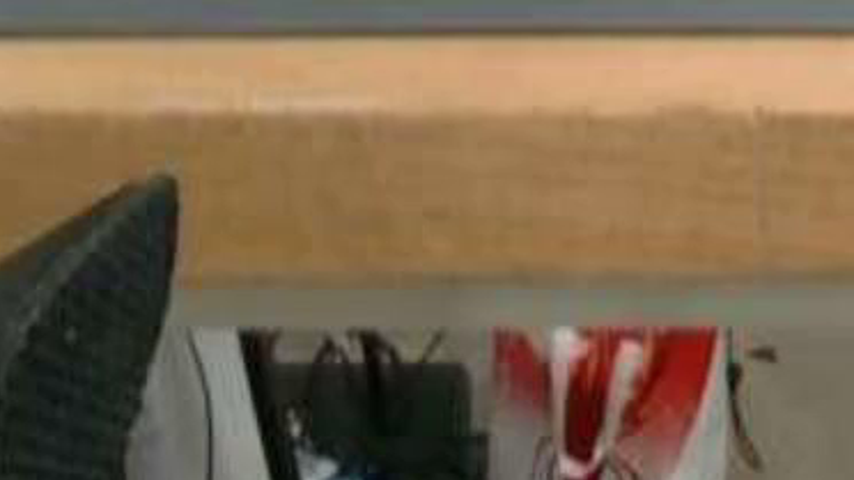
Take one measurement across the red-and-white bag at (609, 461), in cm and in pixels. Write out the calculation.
Actual size ≈ 30.3 cm
Edges: (490, 461), (726, 461)
Size in pixels = 726 - 490 = 236 px
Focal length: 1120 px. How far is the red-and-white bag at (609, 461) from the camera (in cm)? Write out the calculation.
Depth = focal length * actual size / size in pixels = 1120 * 30.3 / 236 = 143.8 cm
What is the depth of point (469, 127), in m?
0.162
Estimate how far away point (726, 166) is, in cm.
16.3
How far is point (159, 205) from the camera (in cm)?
11.3
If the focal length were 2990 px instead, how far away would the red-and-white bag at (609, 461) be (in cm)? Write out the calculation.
Depth = focal length * actual size / size in pixels = 2990 * 30.3 / 236 = 383.9 cm
